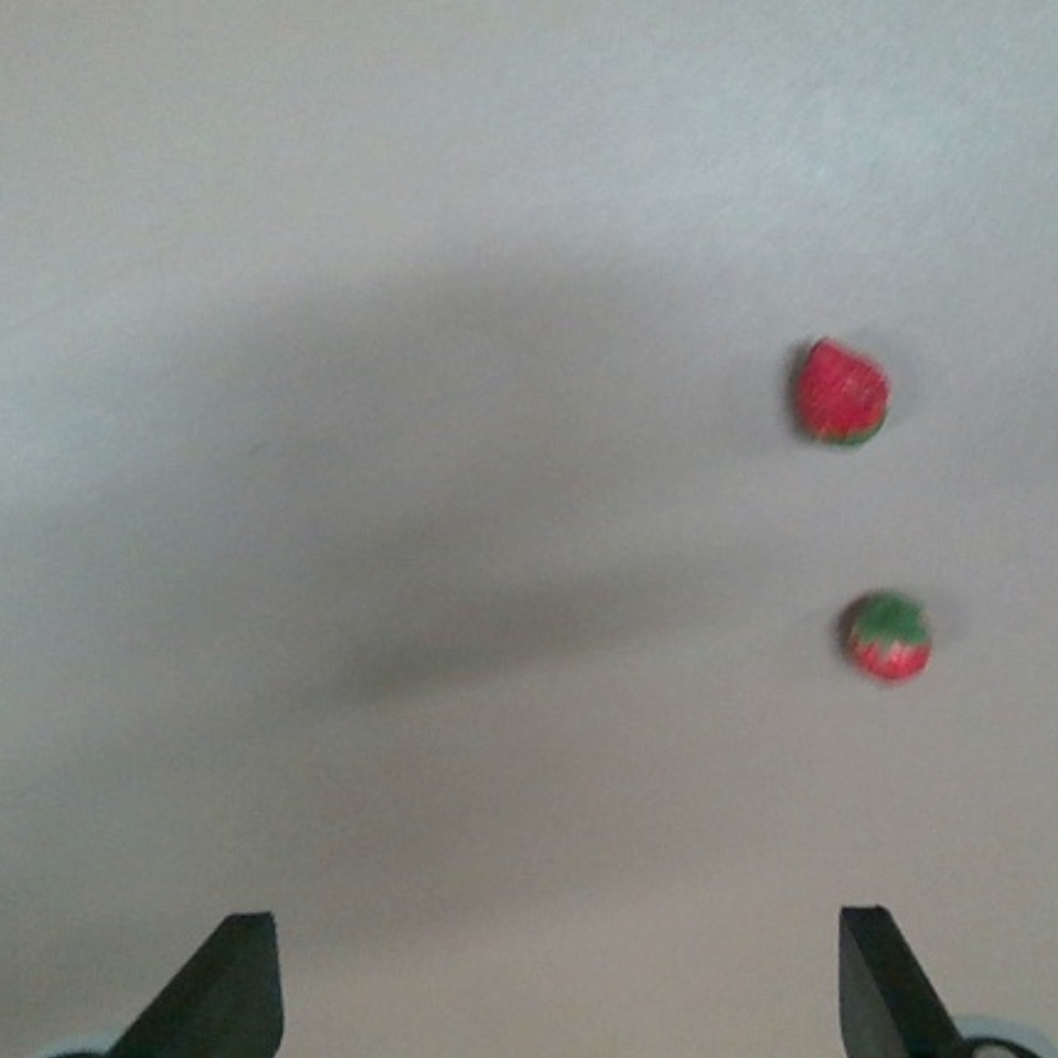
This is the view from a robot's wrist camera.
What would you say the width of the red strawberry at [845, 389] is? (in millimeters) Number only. 35
